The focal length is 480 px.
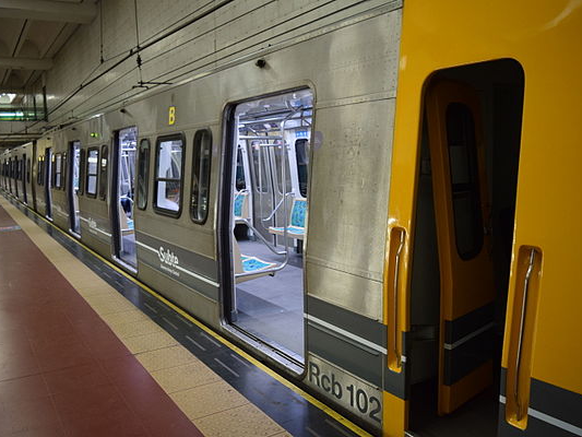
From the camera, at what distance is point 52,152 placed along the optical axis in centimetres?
1169

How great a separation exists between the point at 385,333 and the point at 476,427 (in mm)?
771

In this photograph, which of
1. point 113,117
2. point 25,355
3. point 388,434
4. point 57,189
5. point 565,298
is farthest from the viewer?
point 57,189

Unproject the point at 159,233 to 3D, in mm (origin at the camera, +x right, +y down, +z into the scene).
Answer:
(-1488, 167, 5447)

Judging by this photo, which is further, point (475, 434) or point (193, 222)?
point (193, 222)

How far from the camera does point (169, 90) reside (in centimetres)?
499

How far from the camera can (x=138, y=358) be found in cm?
392

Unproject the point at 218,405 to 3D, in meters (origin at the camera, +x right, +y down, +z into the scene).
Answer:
(-0.47, 1.22, 3.14)

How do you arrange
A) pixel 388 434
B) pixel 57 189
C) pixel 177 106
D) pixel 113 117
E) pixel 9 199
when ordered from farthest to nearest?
1. pixel 9 199
2. pixel 57 189
3. pixel 113 117
4. pixel 177 106
5. pixel 388 434

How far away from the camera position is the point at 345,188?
279 centimetres

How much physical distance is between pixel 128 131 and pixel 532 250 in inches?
236

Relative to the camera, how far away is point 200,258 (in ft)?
15.0

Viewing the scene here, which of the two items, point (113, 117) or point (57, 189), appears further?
point (57, 189)

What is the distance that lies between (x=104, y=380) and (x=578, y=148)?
11.0 ft

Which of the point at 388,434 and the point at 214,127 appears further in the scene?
the point at 214,127

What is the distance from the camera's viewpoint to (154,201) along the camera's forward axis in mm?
5554

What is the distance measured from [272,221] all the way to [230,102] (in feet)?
16.8

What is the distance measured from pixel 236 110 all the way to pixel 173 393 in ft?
7.47

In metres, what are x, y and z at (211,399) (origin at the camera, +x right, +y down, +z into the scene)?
(-0.53, 1.21, 3.22)

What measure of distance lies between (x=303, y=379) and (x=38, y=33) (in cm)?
1440

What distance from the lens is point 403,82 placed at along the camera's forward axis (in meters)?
2.39

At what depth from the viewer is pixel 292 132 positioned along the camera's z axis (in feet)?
26.3

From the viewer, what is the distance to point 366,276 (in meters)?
2.66
